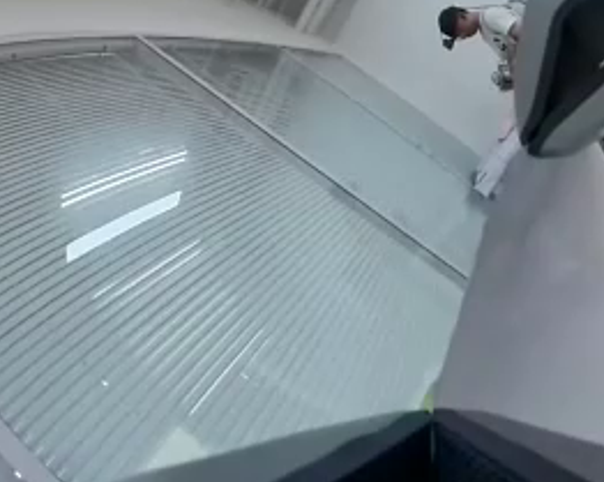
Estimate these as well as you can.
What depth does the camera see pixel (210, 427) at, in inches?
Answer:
Estimated at 18.0 in.
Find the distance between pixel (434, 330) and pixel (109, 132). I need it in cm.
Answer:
Roughly 90.3 cm.
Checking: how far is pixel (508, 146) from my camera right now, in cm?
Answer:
About 147.6 cm from the camera.
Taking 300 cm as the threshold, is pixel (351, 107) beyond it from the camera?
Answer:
No.
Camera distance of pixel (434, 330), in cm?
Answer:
I'd say 79.9 cm.
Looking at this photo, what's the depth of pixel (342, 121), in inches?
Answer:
About 61.9 in.
